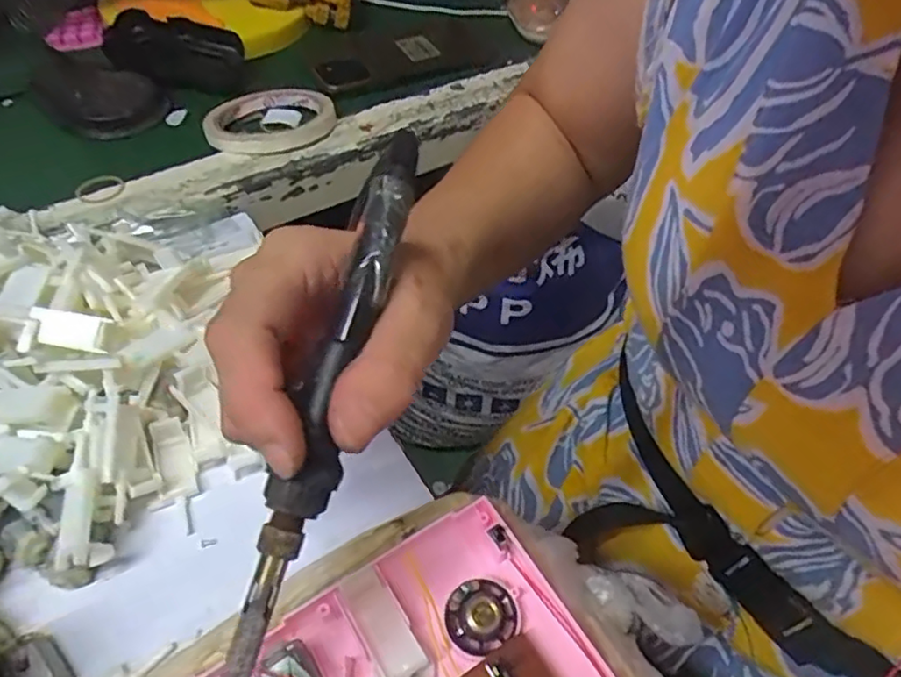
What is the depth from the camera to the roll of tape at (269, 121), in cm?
48.9
